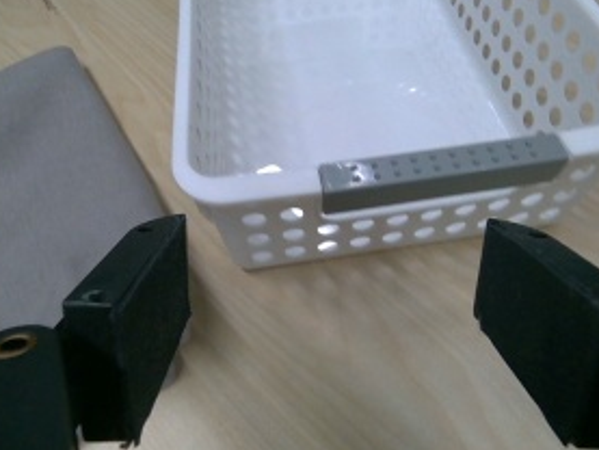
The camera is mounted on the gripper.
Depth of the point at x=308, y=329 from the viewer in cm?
approx. 19.9 centimeters
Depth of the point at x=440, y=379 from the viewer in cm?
approx. 18.6 centimeters
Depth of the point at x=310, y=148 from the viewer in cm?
approx. 25.4 centimeters
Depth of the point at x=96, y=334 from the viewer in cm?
approx. 6.6 centimeters
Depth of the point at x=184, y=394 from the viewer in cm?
approx. 18.6 centimeters
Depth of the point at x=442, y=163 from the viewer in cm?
approx. 15.3 centimeters
